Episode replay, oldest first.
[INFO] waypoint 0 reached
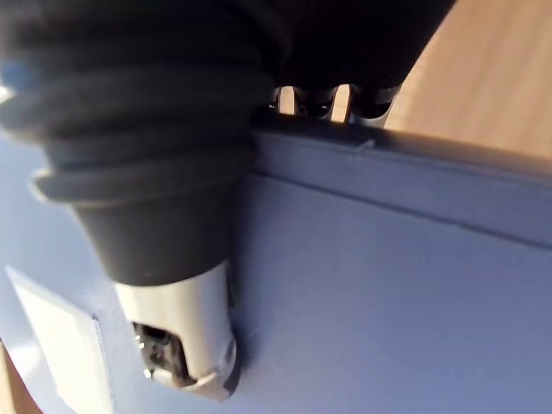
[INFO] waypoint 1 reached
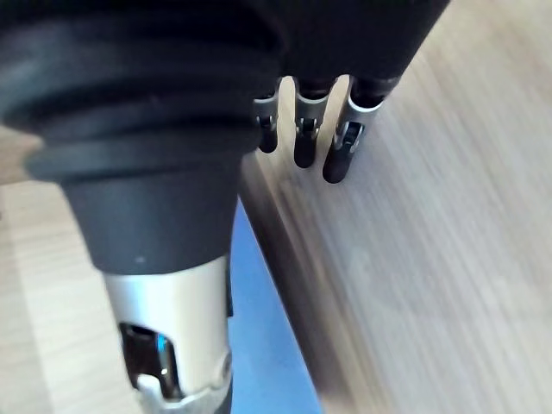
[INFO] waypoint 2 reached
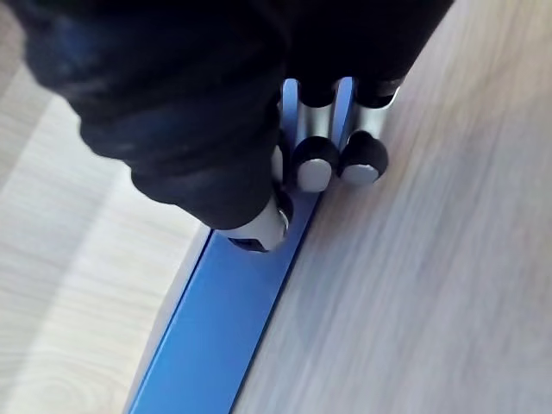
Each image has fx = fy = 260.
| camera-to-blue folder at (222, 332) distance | 14 centimeters |
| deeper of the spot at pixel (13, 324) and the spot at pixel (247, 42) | the spot at pixel (13, 324) |
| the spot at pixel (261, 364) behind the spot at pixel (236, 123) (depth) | 8 centimeters |
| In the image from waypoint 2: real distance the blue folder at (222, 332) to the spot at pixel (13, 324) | 27 centimeters |
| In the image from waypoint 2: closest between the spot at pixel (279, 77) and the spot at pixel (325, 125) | the spot at pixel (279, 77) |
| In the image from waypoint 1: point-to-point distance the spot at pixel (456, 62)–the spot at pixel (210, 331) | 11 centimeters |
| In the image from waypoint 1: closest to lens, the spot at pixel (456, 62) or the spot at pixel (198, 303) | the spot at pixel (198, 303) |
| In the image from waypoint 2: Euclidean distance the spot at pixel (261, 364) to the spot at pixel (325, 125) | 13 centimeters |
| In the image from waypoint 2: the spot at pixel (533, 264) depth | 6 centimeters |
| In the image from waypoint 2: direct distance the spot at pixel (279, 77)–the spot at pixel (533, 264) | 8 centimeters |
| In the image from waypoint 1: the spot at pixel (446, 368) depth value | 13 centimeters |
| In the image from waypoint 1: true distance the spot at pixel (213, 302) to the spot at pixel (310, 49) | 7 centimeters |
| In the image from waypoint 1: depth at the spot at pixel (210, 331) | 7 centimeters |
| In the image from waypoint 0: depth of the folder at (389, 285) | 7 centimeters |
